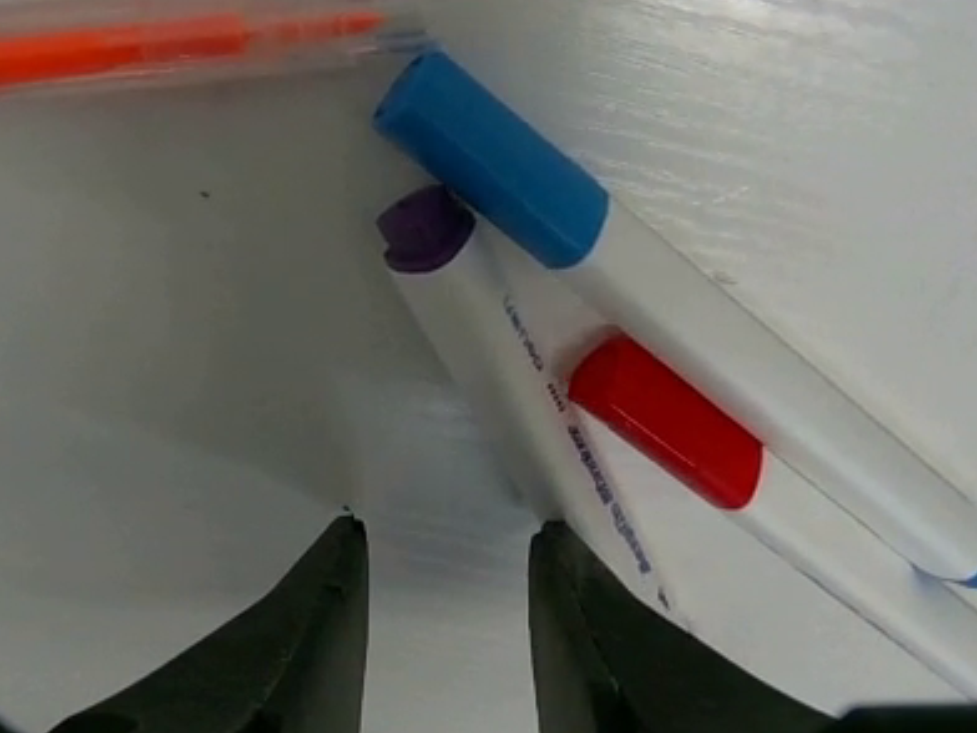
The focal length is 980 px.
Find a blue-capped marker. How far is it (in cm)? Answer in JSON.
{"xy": [439, 113], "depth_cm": 11.7}
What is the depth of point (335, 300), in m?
0.136
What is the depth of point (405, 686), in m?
0.179
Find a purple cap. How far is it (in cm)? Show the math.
Location: (429, 225)
Edges: (384, 255), (463, 207)
Size in the image = sqrt((463 - 384)^2 + (255 - 207)^2) = 92 px
Real size: about 1.2 cm
Distance from the camera = focal length * real size / size in the image = 980 * 1.2 / 92 = 12.8 cm
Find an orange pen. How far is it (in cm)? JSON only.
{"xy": [163, 38], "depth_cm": 11.5}
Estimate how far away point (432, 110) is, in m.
0.117
